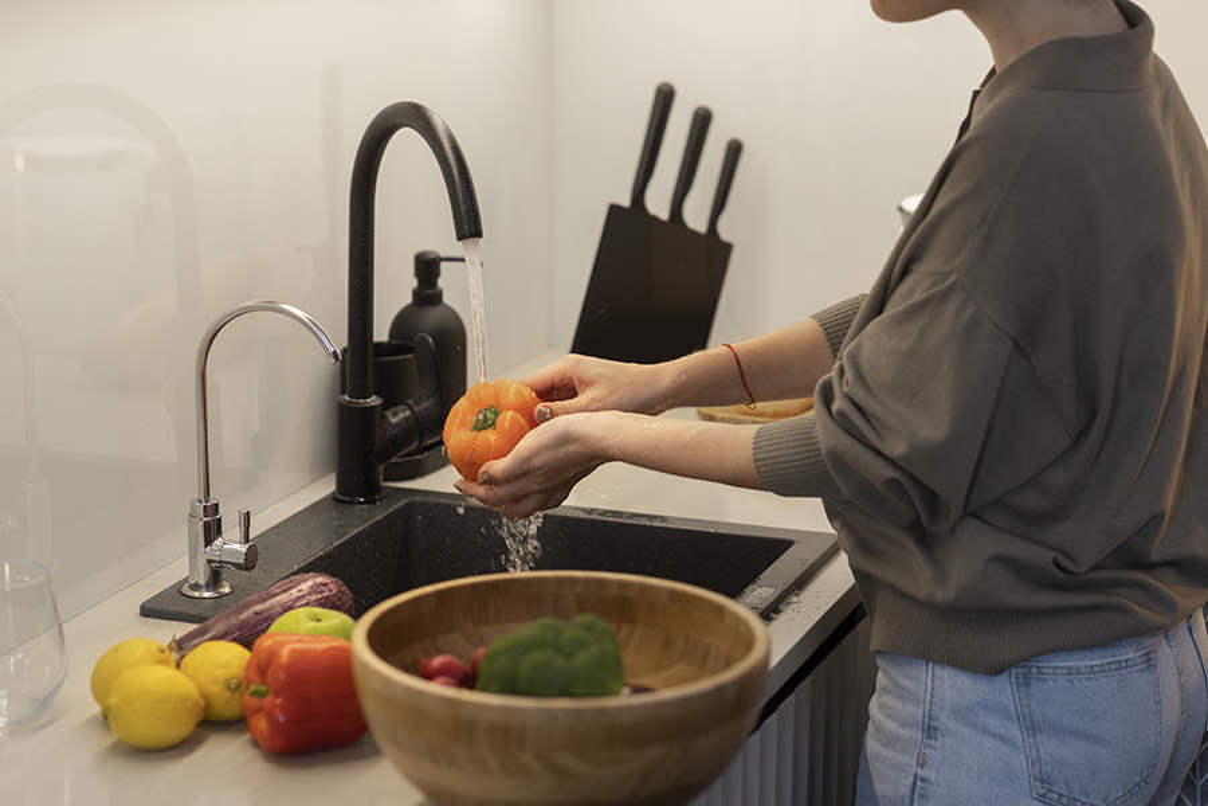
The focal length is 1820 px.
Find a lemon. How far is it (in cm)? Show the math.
Pixel: (153, 707)
Edge pixels: (101, 709), (204, 704)
Apparent span = sqrt((204 - 101)^2 + (709 - 704)^2) = 103 px
Real span: about 7.4 cm
Distance from the camera = focal length * real span / apparent span = 1820 * 7.4 / 103 = 130.8 cm
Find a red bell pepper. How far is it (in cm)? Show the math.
Pixel: (301, 693)
Edge pixels: (263, 634), (336, 746)
Apparent span = sqrt((336 - 263)^2 + (746 - 634)^2) = 134 px
Real span: about 9.4 cm
Distance from the camera = focal length * real span / apparent span = 1820 * 9.4 / 134 = 127.7 cm
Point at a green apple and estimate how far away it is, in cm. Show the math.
Pixel: (314, 622)
Edge pixels: (273, 622), (355, 623)
Apparent span = sqrt((355 - 273)^2 + (623 - 622)^2) = 82 px
Real span: about 6.1 cm
Distance from the camera = focal length * real span / apparent span = 1820 * 6.1 / 82 = 135.4 cm
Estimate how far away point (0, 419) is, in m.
1.490
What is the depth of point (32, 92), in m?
1.501
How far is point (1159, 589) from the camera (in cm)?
135.3
